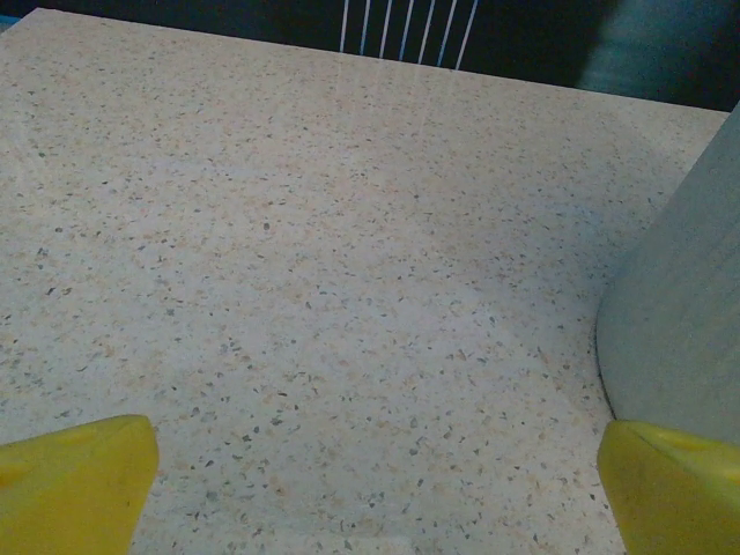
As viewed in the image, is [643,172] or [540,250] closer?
[540,250]

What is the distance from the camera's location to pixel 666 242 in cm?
17.9

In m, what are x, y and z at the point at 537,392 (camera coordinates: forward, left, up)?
(0.197, -0.074, -0.051)

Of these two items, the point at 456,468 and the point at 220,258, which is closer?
the point at 456,468

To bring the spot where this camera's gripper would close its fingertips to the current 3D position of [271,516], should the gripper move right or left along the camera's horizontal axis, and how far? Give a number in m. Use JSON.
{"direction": "left", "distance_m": 0.034}

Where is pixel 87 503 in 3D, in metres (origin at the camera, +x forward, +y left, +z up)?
(0.073, 0.046, -0.037)

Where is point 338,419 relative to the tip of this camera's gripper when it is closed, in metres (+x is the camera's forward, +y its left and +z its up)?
(0.082, 0.014, -0.021)

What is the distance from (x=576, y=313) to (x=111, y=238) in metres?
0.237

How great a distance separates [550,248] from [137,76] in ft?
1.021

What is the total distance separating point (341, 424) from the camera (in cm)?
17.3

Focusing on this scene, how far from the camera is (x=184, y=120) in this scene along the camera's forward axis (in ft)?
0.970

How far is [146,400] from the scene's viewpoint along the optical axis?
16.7 cm

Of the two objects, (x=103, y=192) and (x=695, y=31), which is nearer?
(x=103, y=192)

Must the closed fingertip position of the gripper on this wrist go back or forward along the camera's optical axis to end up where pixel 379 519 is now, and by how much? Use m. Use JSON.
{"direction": "forward", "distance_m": 0.059}

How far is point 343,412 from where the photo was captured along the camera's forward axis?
17.7 centimetres

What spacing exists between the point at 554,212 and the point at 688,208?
12.4cm

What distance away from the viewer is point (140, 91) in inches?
12.25

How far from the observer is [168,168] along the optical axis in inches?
10.24

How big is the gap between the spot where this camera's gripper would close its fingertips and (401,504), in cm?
7.9

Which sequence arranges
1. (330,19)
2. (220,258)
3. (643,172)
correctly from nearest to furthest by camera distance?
(220,258) → (643,172) → (330,19)

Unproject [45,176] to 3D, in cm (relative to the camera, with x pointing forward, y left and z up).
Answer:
(24.0, 17.5, 5.4)

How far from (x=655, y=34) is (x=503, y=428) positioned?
419mm

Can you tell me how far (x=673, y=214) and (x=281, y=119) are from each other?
24.5 cm

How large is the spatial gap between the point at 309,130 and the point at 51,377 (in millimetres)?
216

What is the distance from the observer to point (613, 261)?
26.7cm

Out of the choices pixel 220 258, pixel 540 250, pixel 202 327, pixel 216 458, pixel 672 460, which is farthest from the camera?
pixel 540 250

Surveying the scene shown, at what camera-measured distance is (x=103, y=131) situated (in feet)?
0.902
